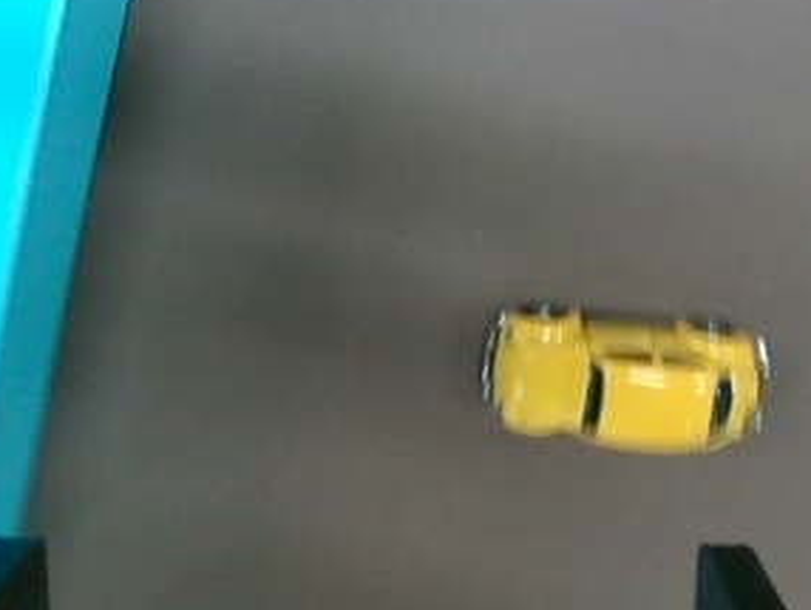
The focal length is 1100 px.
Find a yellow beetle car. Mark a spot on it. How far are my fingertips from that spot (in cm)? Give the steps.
Where the fingertips would meet: pixel (376, 567), depth ≈ 16.4 cm
Yellow beetle car: pixel (622, 381), depth ≈ 41.4 cm
Forward = object depth − fingertip depth = 41.4 − 16.4 = 25.0 cm
Right of the fingertips ≈ 7.7 cm
Down from the fingertips ≈ 2.4 cm
Distance = √(forward² + right² + down²) = √(25.0² + 7.7² + 2.4²) = 26.3 cm
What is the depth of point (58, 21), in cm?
32.7
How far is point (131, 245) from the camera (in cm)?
44.2
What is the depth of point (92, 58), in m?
0.383
